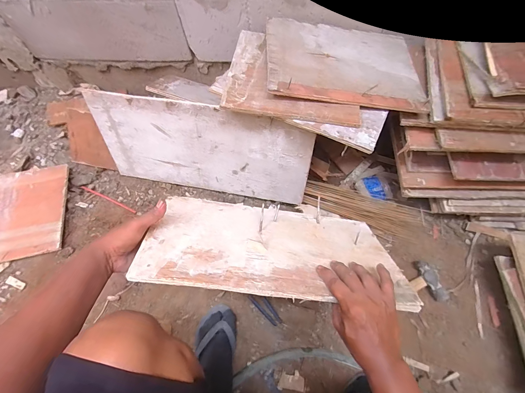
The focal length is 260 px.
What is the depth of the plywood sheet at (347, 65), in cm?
69.8
